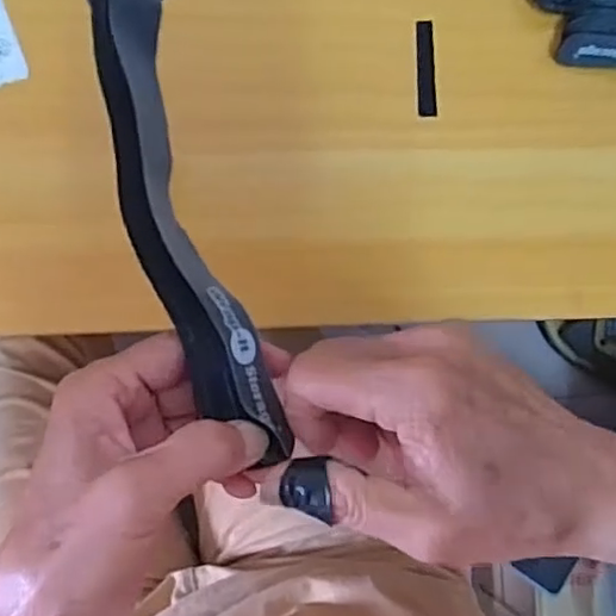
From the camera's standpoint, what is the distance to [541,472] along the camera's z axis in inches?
8.91

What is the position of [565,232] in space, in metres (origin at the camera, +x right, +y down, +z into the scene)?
(0.142, -0.040, 0.403)

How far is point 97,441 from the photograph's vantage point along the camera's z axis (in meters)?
0.230

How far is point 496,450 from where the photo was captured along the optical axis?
0.733ft

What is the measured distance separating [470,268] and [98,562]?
26.6 centimetres

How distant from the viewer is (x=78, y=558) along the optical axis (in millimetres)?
207

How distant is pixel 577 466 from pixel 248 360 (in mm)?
116

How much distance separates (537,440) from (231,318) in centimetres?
11.0

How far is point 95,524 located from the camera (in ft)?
0.685

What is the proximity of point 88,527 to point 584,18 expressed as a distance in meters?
0.365

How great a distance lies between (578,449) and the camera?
23.8cm

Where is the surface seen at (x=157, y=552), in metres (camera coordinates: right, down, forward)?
(-0.106, 0.174, 0.495)

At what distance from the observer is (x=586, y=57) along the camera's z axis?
406mm

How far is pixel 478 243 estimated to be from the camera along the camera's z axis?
40.4 cm

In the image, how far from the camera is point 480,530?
224mm

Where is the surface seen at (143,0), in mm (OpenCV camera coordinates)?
(-59, -108, 256)
